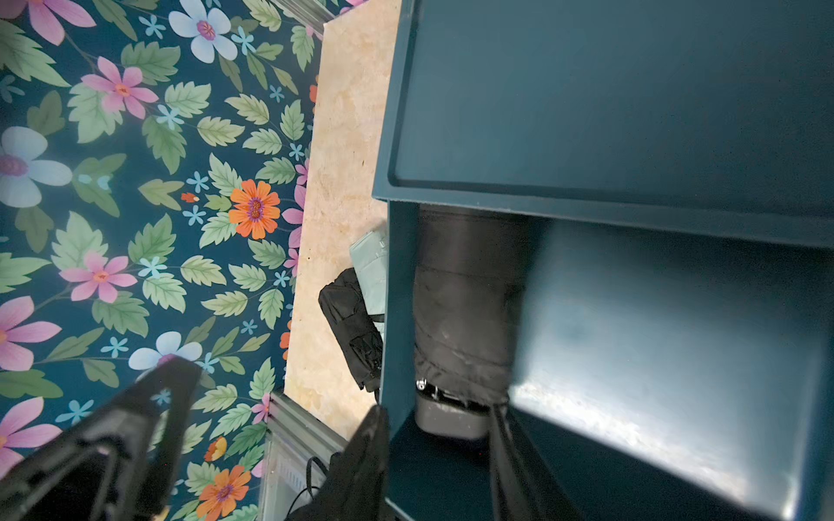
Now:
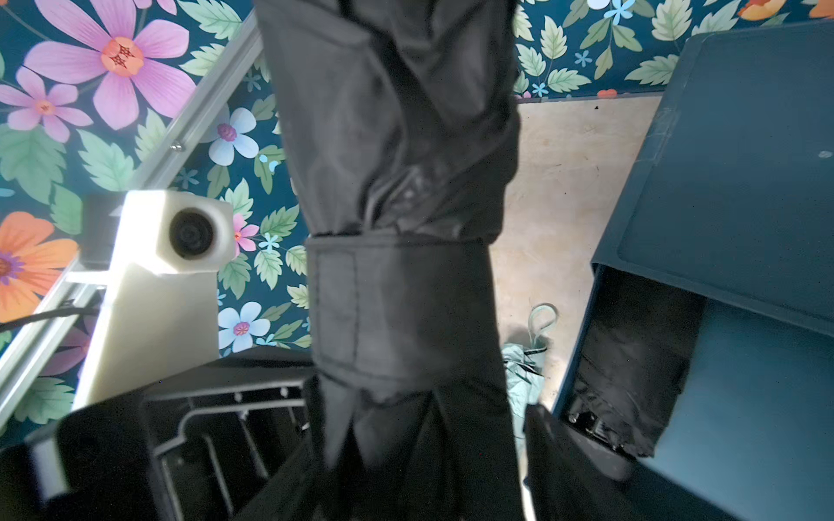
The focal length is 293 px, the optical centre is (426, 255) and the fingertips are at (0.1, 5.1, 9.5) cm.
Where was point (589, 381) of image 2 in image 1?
[418, 344]
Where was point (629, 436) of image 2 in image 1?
[468, 392]
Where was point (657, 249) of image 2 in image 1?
[428, 157]
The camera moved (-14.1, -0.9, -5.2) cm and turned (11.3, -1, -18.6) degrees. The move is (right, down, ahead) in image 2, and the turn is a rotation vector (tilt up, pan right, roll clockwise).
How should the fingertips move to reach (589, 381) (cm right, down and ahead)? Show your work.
Same point in image 1: (418, 344)
Lens distortion: small
With the camera's turn undone = (418, 344) rotated by (-11.3, 1, 18.6) degrees = (382, 404)
Shift in x = 382 − 589 = -207 px
Pixels from centre = 382 − 426 = -44 px
Depth = (focal length × move right − pixels from centre × move ahead) / shift = (293 × (-14.1) − (-44) × (-5.2)) / (-207) = (-4131.3 − 228.8) / (-207) = -4360.1 / (-207) = 21.1 cm
Right of the camera ≈ 11.8 cm
Down from the camera ≈ 8.5 cm
From the fingertips = (right, down, depth) − fingertips = (11.8, 8.5, 21.1) − (0.1, 5.1, 9.5) = (11.7, 3.4, 11.6) cm
Between the fingers? no
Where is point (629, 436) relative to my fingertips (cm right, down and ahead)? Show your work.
Same point in image 1: (468, 392)
Lens distortion: small
With the camera's turn undone = (468, 392) rotated by (-11.3, 1, 18.6) degrees = (417, 478)
Shift in x = 417 − 629 = -212 px
Pixels from centre = 417 − 426 = -9 px
Depth = (focal length × move right − pixels from centre × move ahead) / shift = (293 × (-14.1) − (-9) × (-5.2)) / (-212) = (-4131.3 − 46.8) / (-212) = -4178.1 / (-212) = 19.7 cm
Right of the camera ≈ 13.7 cm
Down from the camera ≈ 11.4 cm
From the fingertips = (right, down, depth) − fingertips = (13.7, 11.4, 19.7) − (0.1, 5.1, 9.5) = (13.6, 6.3, 10.2) cm
Between the fingers? no
